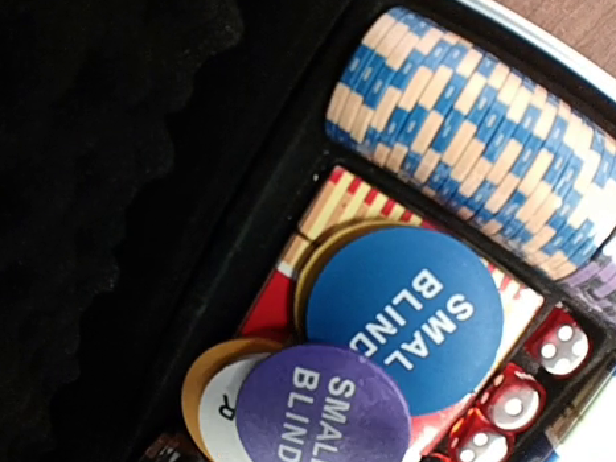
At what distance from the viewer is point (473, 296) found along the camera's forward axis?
0.325 feet

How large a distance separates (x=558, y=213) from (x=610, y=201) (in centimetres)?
1.3

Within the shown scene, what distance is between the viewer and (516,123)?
0.278 ft

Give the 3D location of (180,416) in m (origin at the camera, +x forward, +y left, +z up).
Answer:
(0.128, 0.040, -0.058)

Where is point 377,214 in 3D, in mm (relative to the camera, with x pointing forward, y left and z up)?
(111, -17, 4)

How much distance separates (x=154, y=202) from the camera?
0.10 m

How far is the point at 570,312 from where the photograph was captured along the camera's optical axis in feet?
0.36

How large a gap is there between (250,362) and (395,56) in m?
0.08

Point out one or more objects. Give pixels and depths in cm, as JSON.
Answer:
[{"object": "card deck", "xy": [608, 461], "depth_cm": 9.9}, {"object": "white button", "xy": [216, 400], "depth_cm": 11.7}]

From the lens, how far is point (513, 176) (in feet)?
0.28

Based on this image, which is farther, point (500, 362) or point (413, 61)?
point (500, 362)

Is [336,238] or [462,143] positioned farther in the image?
[336,238]

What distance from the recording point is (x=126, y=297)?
0.11 metres

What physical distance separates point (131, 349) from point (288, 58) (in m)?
0.09

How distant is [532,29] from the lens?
9.2 centimetres

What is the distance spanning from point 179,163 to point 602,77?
10.6 centimetres

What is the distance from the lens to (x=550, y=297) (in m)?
0.11
